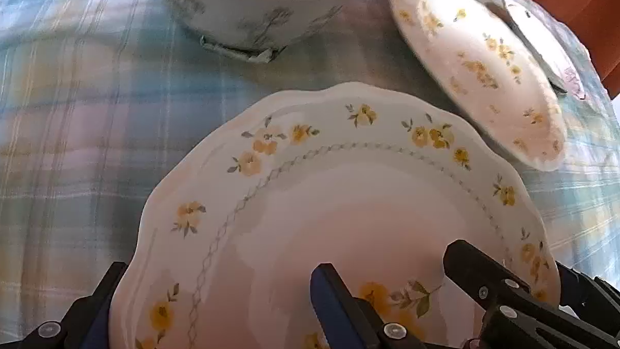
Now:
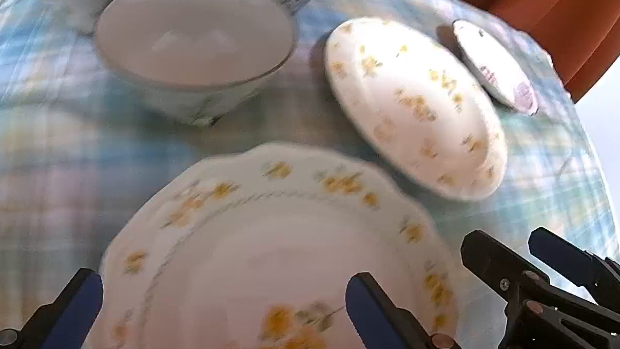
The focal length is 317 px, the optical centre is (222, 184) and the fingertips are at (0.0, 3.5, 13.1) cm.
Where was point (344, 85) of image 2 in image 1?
[413, 33]
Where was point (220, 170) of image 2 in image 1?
[297, 109]
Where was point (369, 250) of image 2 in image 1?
[461, 214]
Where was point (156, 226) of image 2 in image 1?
[217, 172]
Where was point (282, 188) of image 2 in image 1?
[367, 137]
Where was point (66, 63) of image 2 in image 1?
[99, 2]
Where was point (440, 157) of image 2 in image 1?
[507, 123]
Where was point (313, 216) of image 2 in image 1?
[400, 174]
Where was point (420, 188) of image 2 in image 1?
[501, 149]
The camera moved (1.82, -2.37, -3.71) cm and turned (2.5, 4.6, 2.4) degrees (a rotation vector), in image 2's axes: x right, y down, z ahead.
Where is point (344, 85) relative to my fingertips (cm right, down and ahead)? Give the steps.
Same point in image 1: (413, 33)
Lens distortion: too large to triangulate
Estimated depth ~ 21.2 cm
Right of the camera ~ 8.9 cm
Down from the camera ~ -7.2 cm
From the fingertips = (right, down, depth) - fingertips = (8.9, -7.2, 21.2) - (0.0, 3.5, 13.1) = (8.9, -10.7, 8.1) cm
Would the fingertips close on that exact spot? no
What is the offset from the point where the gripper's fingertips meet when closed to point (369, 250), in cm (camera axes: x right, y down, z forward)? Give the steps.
Same point in image 1: (461, 214)
Lens distortion: too large to triangulate
Estimated depth ~ 18.2 cm
Right of the camera ~ 9.3 cm
Down from the camera ~ 4.2 cm
From the fingertips = (right, down, depth) - fingertips = (9.3, 4.2, 18.2) - (0.0, 3.5, 13.1) = (9.3, 0.7, 5.1) cm
Would the fingertips close on that exact spot? no
